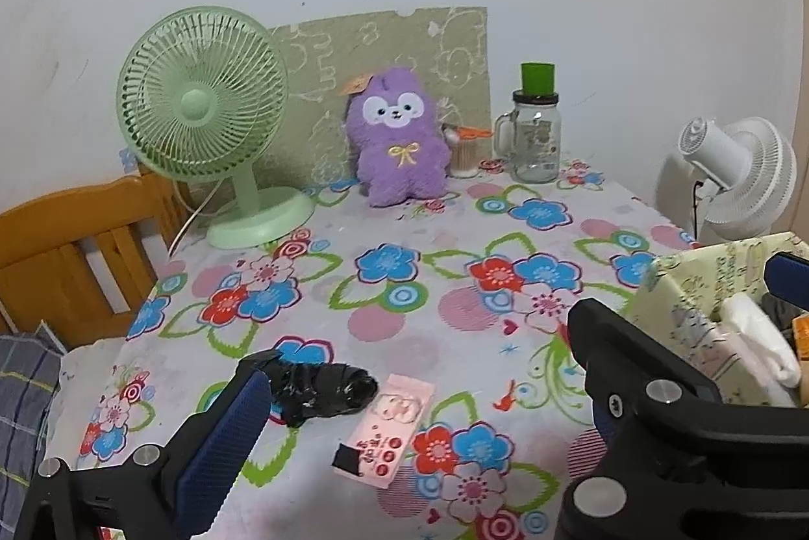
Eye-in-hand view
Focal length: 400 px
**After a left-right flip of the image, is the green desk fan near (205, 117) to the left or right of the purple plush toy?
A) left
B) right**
B

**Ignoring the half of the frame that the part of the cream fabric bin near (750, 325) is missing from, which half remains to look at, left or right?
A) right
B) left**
A

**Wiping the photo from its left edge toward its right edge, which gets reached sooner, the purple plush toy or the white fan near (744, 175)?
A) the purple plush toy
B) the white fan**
A

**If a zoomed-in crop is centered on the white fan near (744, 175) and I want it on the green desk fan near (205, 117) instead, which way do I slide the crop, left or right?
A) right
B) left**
B

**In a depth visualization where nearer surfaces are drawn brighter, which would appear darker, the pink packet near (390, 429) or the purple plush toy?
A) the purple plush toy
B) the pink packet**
A

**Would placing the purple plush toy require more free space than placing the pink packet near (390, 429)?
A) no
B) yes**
B

